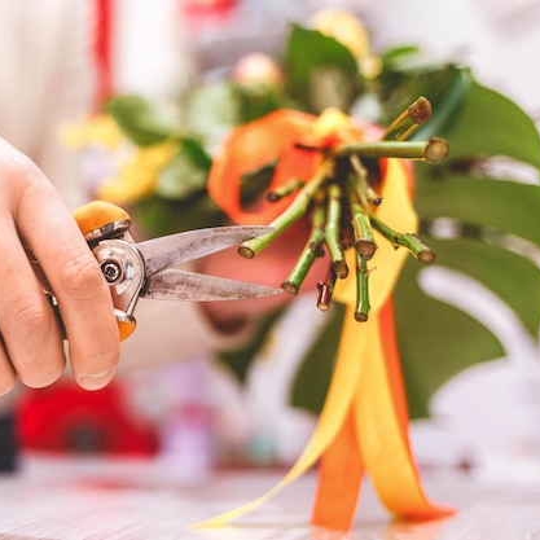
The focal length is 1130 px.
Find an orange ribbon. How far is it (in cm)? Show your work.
Pixel: (365, 398)
Edge pixels: (342, 530), (402, 165)
Size in pixels = √((402 − 342)² + (530 − 165)²) = 370 px
Actual size ≈ 17.0 cm
Depth = focal length × actual size ÷ size in pixels = 1130 × 17.0 ÷ 370 = 51.9 cm
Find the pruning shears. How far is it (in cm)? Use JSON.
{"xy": [128, 271], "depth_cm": 46.2}
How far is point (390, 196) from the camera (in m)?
0.49
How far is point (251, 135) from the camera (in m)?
0.56
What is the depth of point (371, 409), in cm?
51.7
